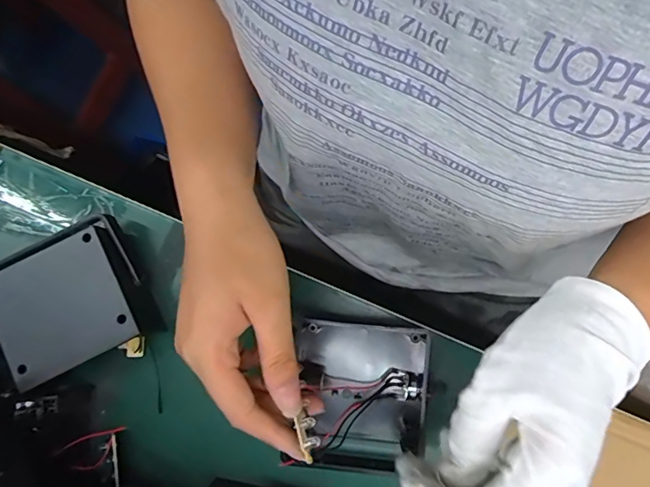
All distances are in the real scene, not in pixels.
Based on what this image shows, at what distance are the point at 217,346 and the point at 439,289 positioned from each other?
0.299 m

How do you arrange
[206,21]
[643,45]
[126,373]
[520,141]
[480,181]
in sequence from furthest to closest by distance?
1. [126,373]
2. [206,21]
3. [480,181]
4. [520,141]
5. [643,45]

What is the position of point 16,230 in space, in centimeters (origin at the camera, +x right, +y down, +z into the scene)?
(-23.2, -1.0, 37.1)

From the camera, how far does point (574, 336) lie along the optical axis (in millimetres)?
207

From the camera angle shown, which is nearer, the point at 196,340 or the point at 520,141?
the point at 520,141

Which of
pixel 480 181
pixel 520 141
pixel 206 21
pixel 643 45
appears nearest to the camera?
pixel 643 45

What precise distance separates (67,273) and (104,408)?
0.100m

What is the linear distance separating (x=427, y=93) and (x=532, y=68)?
0.047 meters

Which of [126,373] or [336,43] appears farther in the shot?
[126,373]

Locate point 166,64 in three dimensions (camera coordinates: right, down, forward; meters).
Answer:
(-0.101, -0.116, 0.309)

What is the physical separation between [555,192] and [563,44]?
0.221 feet

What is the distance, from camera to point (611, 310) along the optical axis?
0.710 ft

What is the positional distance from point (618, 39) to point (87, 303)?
1.065ft

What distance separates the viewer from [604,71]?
17.2 cm

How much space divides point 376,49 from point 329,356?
23.9cm

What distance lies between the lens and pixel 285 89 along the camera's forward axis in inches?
9.82

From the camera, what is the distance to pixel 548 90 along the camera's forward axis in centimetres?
18.4

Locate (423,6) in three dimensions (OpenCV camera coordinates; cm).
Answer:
(4.0, -9.7, 18.8)

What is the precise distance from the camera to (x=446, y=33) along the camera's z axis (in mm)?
190

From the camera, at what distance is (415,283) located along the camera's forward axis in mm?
483

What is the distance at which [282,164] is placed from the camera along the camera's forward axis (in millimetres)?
381

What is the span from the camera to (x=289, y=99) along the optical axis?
252 mm

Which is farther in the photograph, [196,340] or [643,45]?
[196,340]
